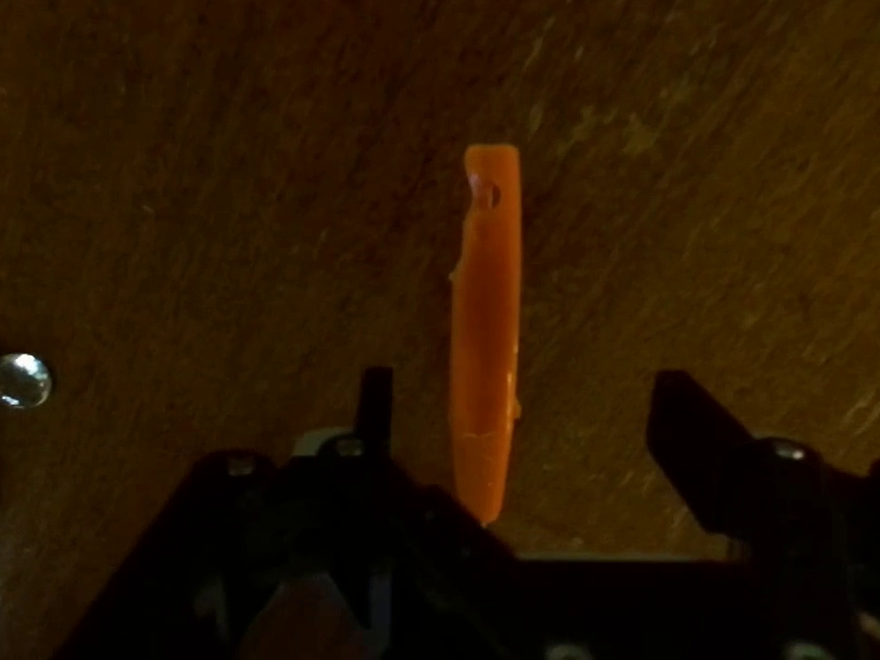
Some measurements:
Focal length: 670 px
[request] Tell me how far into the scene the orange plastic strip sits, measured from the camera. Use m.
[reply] 0.179 meters
